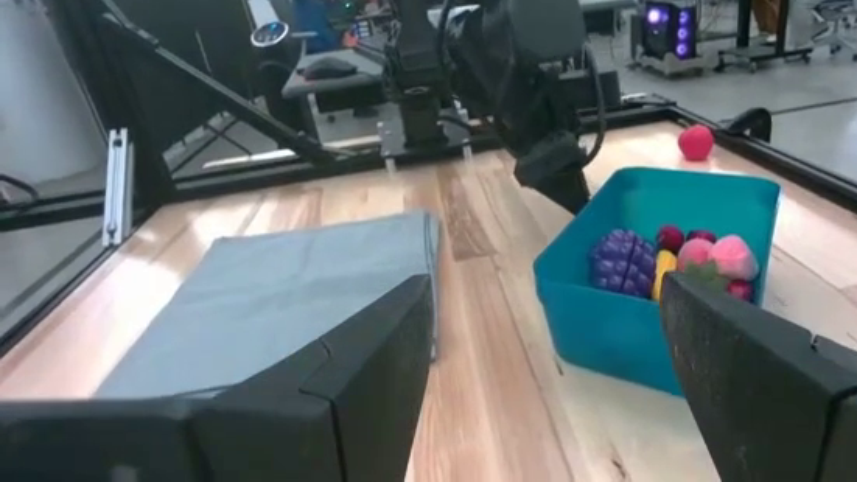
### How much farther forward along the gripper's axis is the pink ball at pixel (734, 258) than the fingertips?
21.0 cm

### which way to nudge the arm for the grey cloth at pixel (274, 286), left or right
left

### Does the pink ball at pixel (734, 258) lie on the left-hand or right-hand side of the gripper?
right

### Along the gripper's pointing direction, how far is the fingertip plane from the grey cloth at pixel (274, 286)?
28.9 cm

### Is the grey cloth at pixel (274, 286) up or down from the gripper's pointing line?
down

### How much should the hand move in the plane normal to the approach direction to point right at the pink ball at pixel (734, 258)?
14.9 cm right / 9.8 cm down

